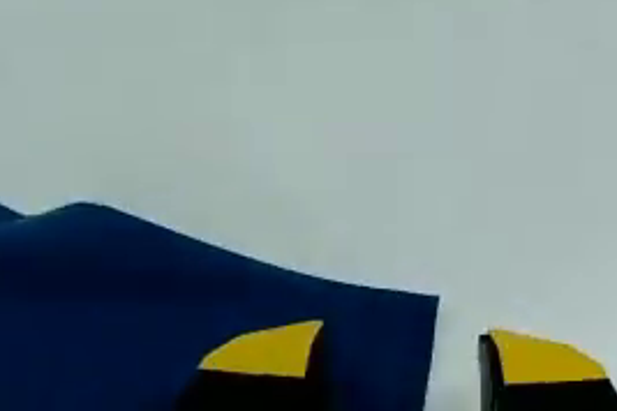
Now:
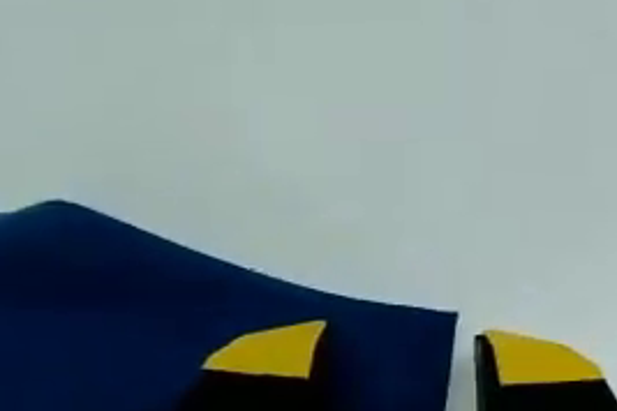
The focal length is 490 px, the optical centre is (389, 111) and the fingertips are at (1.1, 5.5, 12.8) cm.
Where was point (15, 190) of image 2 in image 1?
[38, 193]
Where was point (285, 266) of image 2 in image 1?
[293, 258]
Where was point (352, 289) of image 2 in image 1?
[354, 278]
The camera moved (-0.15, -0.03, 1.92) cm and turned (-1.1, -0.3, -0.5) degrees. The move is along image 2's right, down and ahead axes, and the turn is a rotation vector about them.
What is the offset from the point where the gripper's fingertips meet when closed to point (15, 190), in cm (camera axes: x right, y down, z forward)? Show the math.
In image 1: (38, 193)
Lens distortion: too large to triangulate
Depth by eye ≈ 13.5 cm
Right of the camera ≈ -13.4 cm
Down from the camera ≈ 2.8 cm
From the fingertips = (right, down, depth) − fingertips = (-13.4, 2.8, 13.5) − (1.1, 5.5, 12.8) = (-14.5, -2.7, 0.7) cm
Between the fingers? no
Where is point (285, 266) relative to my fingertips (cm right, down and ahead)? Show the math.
In image 1: (293, 258)
Lens distortion: small
With the camera's turn undone = (293, 258) rotated by (1.1, 0.3, 0.5) degrees = (295, 247)
Parallax in y = 247 − 266 = -19 px
Pixels from centre = 247 − 111 = 136 px
Depth = (focal length × move down − pixels from centre × move ahead) / parallax = (490 × (-0.03) − 136 × 1.92) / (-19) = (-14.7 − 261.12) / (-19) = -275.82 / (-19) = 14.5 cm
Right of the camera ≈ -3.3 cm
Down from the camera ≈ 4.9 cm
From the fingertips = (right, down, depth) − fingertips = (-3.3, 4.9, 14.5) − (1.1, 5.5, 12.8) = (-4.4, -0.6, 1.7) cm
Between the fingers? no
